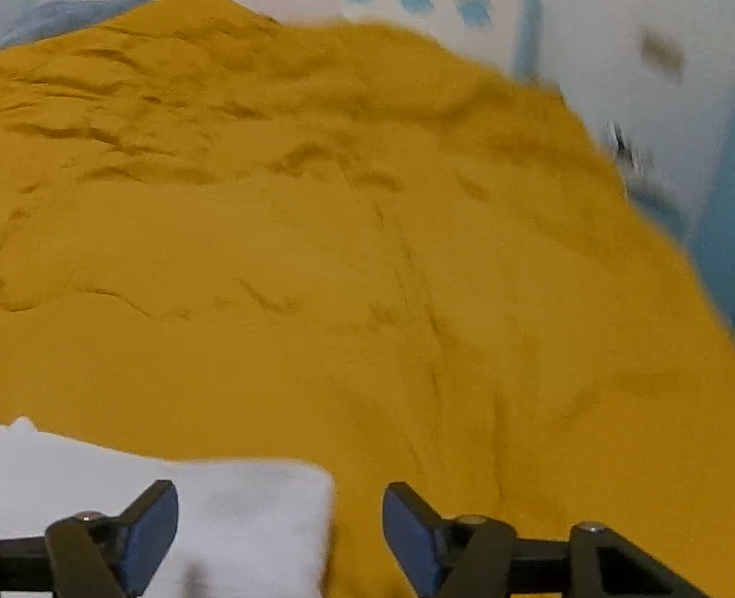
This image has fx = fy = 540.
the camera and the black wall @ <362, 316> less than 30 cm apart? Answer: I can't spot any black wall.
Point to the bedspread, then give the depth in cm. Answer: <290, 237>, 43.6 cm
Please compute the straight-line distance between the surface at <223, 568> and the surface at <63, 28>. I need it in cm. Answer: The distance is about 131.1 cm.
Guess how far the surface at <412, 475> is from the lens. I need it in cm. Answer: 23.7 cm or so.
